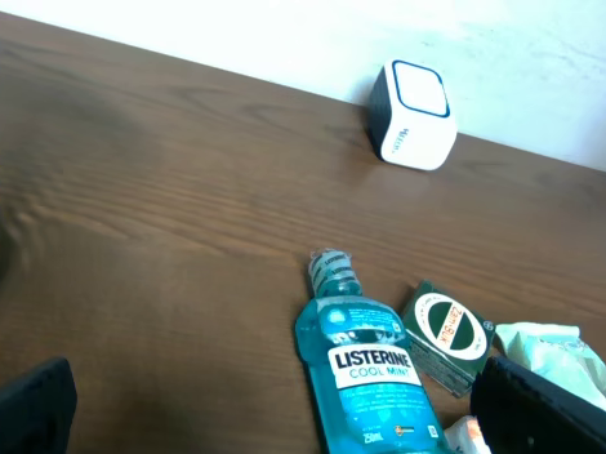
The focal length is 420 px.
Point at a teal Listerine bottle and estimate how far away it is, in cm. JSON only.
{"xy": [379, 423], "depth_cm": 21.8}
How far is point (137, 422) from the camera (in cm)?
21.6
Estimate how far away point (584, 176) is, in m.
0.677
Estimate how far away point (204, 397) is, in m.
0.236
